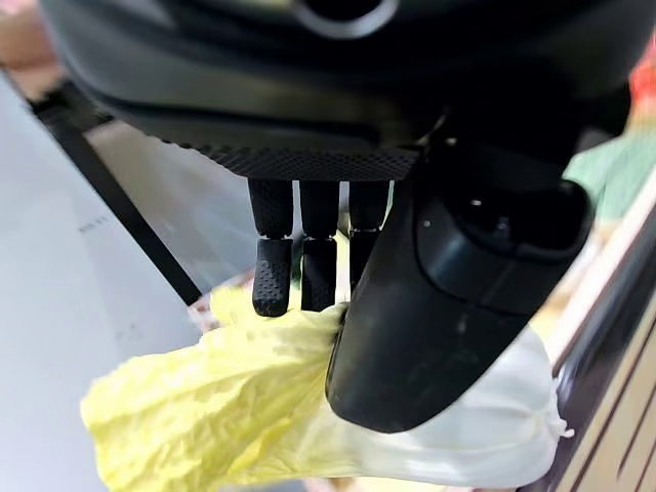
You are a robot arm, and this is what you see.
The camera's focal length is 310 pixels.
how much further is the surface at x=304, y=381 than the surface at x=378, y=396 from the cam -> about 2.6 cm
How far away from the viewer does the surface at x=222, y=404 sit? -> about 10.6 cm
Say the depth of the surface at x=640, y=206. -> about 34.6 cm
